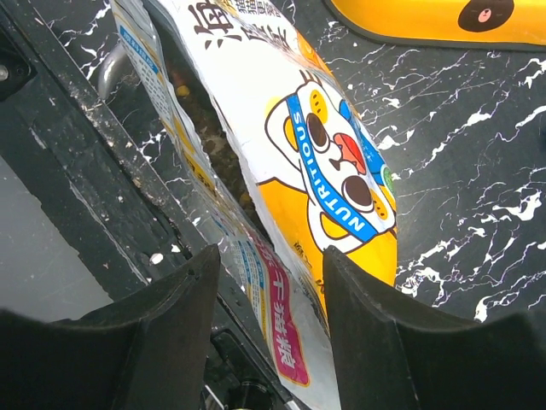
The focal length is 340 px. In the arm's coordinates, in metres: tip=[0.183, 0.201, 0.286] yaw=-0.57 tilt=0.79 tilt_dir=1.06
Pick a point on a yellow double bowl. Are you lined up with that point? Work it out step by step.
Yellow double bowl: pixel (513, 25)
Where the gripper would land, going straight down: (272, 247)
Error right in the image: about 0.245 m
Error up in the image: about 0.202 m
Image right, in the arm's axes = (cos(yaw), sin(yaw)) = (cos(-0.57), sin(-0.57)) = (0.842, -0.540)
Image up, in the arm's axes = (-sin(yaw), cos(yaw)) = (0.540, 0.842)
Move = error right * image right + error up * image up = 0.245 * (0.842, -0.540) + 0.202 * (0.540, 0.842) = (0.315, 0.038) m
Goal = tip + move = (0.183, 0.201) + (0.315, 0.038) = (0.498, 0.239) m
Length of the move = sqrt(0.315^2 + 0.038^2) = 0.317 m
Lined up (within 0.02 m)? 0.317 >= 0.02, so no
